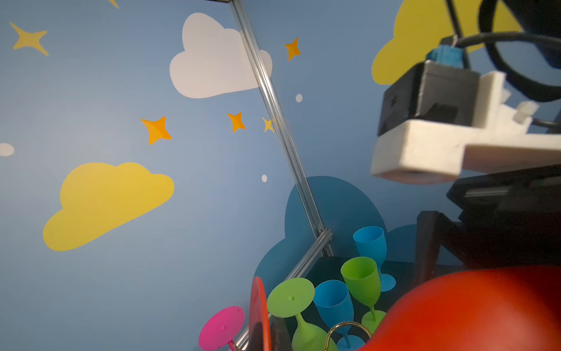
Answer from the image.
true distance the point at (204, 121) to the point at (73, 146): 300 mm
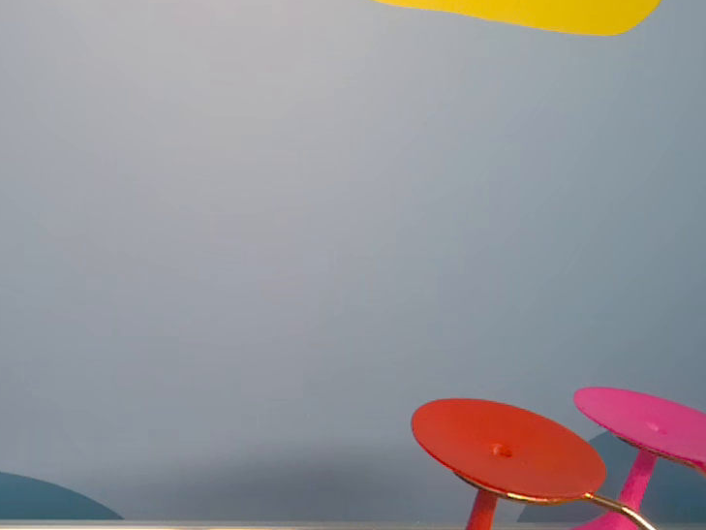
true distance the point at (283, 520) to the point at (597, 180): 373 mm
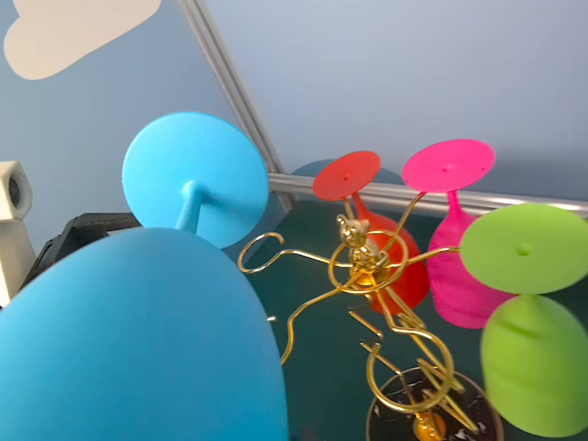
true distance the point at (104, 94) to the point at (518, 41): 665 mm
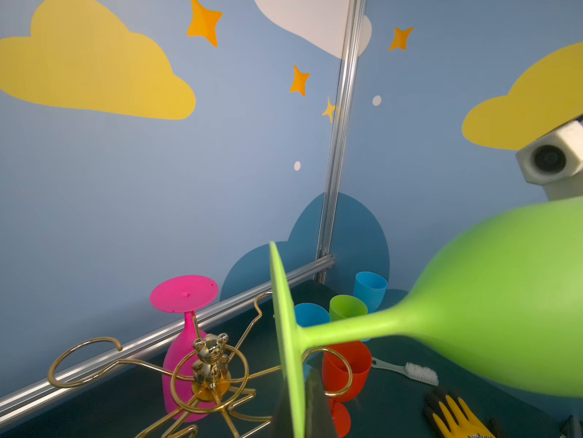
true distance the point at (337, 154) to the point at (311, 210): 188 mm
